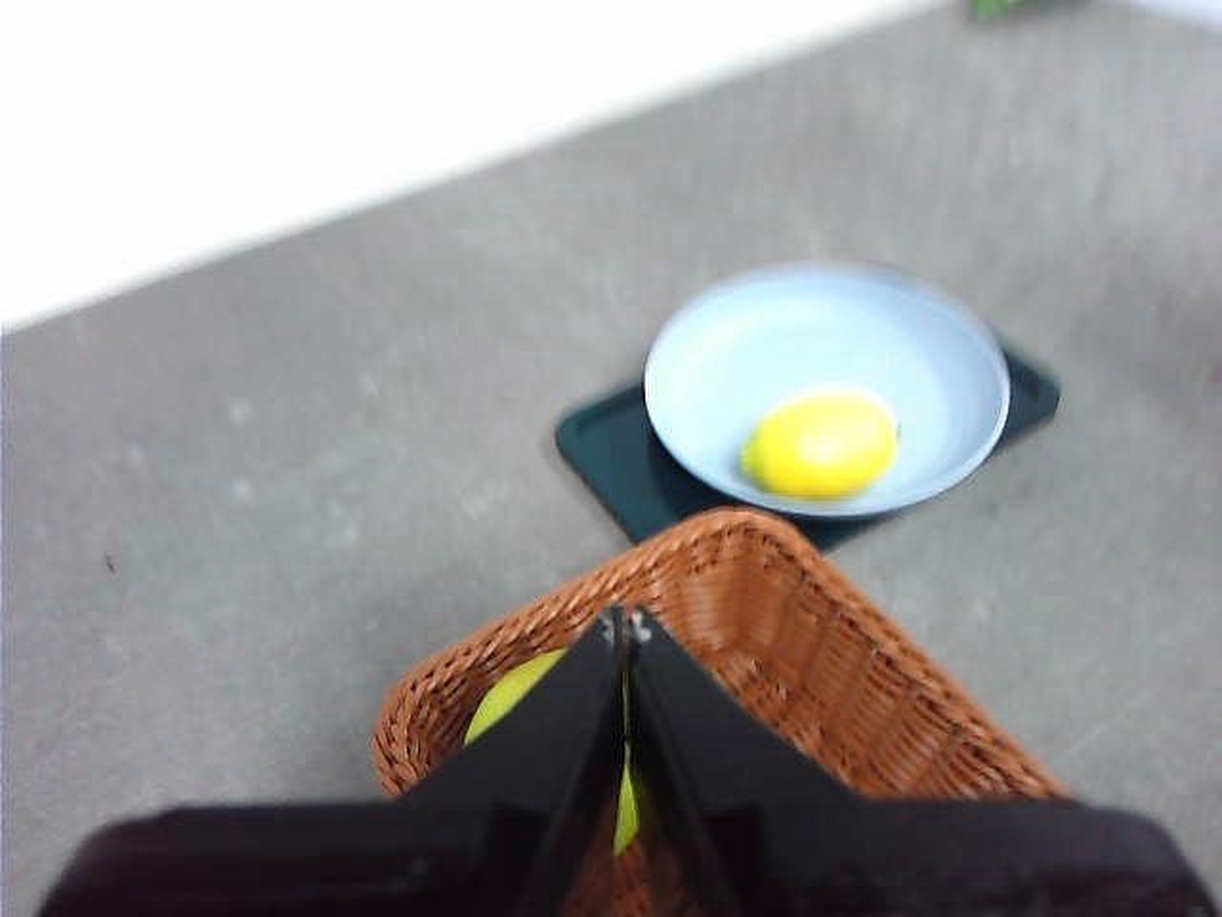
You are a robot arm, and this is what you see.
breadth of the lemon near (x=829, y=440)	7.8 cm.
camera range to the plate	58.0 cm.
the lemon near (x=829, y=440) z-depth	44.8 cm.
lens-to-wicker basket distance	40.0 cm.
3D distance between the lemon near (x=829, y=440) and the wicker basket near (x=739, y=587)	9.9 cm.
